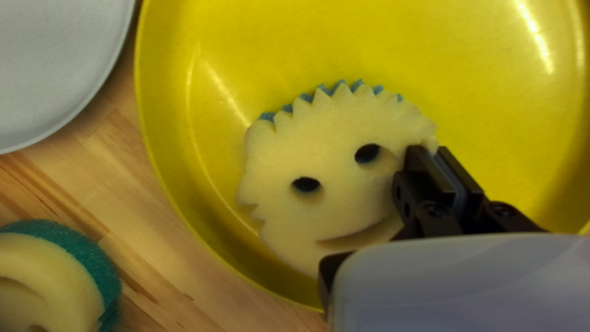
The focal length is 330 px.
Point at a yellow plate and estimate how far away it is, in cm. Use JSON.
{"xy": [482, 59], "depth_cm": 17.1}
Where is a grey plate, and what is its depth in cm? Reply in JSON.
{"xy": [62, 35], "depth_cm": 18.2}
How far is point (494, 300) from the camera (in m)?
0.065
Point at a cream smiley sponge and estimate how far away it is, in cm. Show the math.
Location: (326, 147)
Edges: (251, 214), (433, 122)
Span in pixels = sqrt((433 - 251)^2 + (214 - 122)^2) = 204 px
Actual span: about 9.9 cm
Depth = focal length * actual span / span in pixels = 330 * 9.9 / 204 = 16.0 cm
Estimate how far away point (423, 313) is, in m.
0.064
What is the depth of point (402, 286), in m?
0.069
